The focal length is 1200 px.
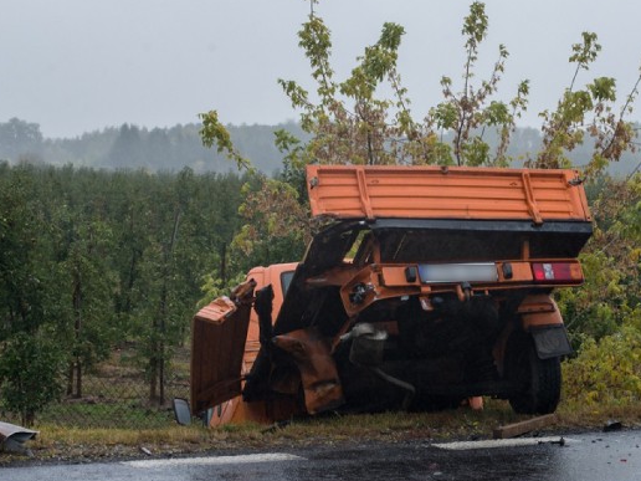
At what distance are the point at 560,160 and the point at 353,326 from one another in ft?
21.6

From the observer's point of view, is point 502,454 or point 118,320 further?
point 118,320

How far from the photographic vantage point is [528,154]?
52.7 ft

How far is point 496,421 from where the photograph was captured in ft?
32.8

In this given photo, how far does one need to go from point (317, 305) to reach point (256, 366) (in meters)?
0.93

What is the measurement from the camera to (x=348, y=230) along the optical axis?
913cm

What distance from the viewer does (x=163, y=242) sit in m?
36.6

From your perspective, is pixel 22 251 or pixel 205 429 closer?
pixel 205 429

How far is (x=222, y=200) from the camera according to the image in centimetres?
5681

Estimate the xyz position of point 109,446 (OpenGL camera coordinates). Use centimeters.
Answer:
(-145, -142, -817)

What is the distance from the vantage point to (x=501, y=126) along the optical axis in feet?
52.0

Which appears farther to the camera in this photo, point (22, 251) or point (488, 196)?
point (22, 251)

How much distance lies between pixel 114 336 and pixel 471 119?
12276 mm

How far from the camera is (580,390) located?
1494 cm

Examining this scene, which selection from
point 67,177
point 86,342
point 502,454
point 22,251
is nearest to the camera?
point 502,454

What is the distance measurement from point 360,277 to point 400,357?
114 centimetres

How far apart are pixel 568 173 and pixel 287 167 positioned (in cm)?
854

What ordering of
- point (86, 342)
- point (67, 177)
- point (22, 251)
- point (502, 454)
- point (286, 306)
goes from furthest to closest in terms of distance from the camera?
1. point (67, 177)
2. point (86, 342)
3. point (22, 251)
4. point (286, 306)
5. point (502, 454)

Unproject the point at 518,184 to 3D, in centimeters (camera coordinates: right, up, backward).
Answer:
(159, 45, -961)

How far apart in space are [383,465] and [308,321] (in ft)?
7.94

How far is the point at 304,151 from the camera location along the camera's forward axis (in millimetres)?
15797

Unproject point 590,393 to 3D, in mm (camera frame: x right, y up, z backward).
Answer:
(3230, -1827, -14318)

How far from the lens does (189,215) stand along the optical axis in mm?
40201
